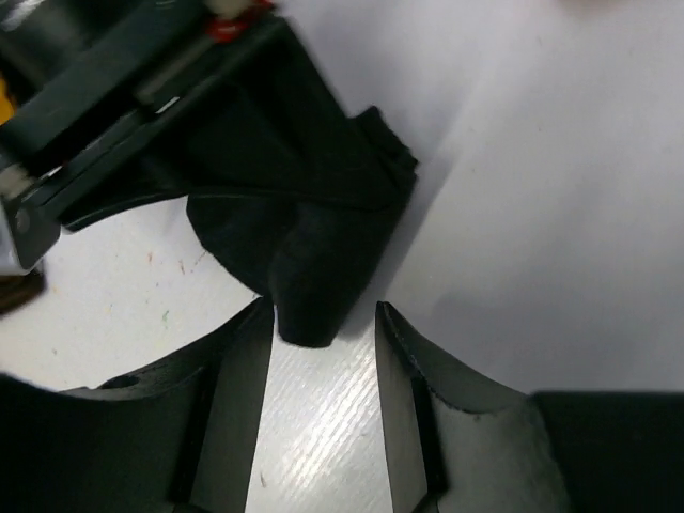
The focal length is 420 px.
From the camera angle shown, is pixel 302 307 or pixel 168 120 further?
pixel 302 307

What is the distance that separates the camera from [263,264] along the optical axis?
0.655ft

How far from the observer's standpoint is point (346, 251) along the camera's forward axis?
0.577 ft

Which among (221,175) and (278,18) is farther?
(221,175)

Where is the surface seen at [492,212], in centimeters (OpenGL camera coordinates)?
(6.6, 2.0, -18.1)

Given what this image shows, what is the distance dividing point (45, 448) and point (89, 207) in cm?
11.4

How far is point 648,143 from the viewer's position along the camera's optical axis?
0.162m

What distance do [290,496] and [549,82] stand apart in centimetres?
22.4

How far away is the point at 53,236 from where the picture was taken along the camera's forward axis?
0.609 ft

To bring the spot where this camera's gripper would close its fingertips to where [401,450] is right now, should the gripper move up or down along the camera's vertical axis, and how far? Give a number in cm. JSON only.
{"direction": "down", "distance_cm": 2.3}

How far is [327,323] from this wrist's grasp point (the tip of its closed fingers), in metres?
0.033

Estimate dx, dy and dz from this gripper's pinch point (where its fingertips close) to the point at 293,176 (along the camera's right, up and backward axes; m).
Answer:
(-0.011, 0.048, -0.006)

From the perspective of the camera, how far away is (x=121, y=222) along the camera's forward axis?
0.888ft

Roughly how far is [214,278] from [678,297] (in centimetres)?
21.3

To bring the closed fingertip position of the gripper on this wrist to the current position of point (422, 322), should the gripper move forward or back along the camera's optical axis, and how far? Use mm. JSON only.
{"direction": "forward", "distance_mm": 38}

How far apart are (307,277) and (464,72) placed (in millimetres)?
120

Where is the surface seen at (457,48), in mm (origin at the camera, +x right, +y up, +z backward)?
(56, 100, -197)

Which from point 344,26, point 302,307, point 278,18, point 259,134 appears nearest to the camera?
point 278,18

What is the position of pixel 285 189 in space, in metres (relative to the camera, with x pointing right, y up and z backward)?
(-0.020, 0.026, -0.157)

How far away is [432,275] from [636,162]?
91mm

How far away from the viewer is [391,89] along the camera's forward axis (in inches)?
8.16

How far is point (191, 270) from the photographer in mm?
243

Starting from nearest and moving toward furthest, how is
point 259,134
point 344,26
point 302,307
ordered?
point 259,134 → point 302,307 → point 344,26

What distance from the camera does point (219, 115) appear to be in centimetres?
13.7

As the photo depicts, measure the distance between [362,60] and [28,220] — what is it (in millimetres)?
170

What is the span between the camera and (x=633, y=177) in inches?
6.38
